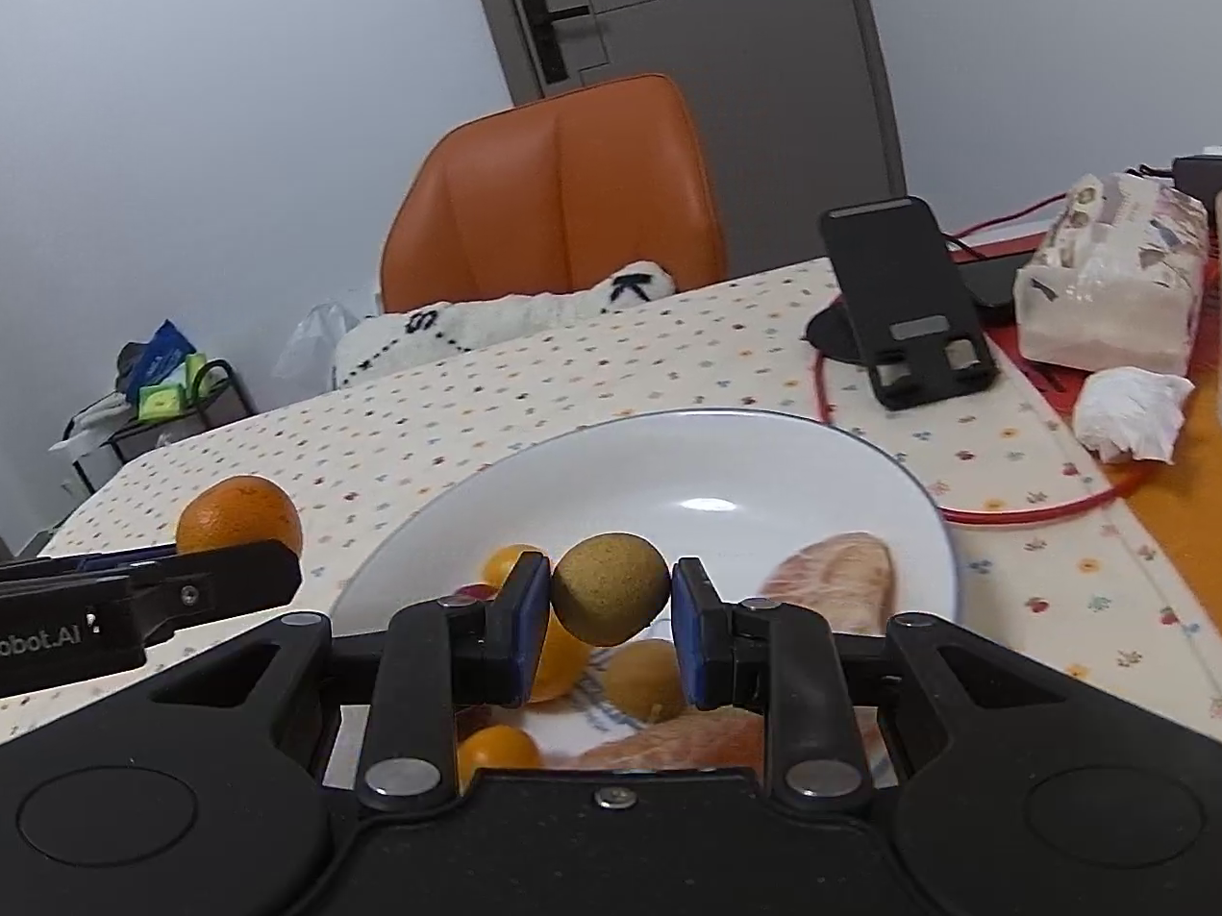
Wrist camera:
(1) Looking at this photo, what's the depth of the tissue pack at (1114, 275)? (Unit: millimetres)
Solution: About 258 millimetres
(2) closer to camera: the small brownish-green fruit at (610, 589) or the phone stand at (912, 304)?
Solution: The small brownish-green fruit
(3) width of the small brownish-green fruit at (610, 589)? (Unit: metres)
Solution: About 0.023 metres
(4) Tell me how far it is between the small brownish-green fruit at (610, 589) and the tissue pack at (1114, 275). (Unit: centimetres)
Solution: About 27.2 centimetres
